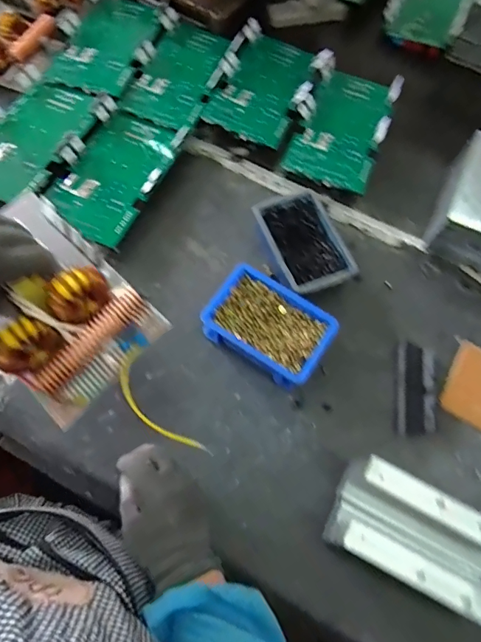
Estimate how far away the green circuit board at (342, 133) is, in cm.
70.6
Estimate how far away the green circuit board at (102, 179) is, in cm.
63.4
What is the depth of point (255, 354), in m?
0.55
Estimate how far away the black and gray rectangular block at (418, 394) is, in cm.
58.7
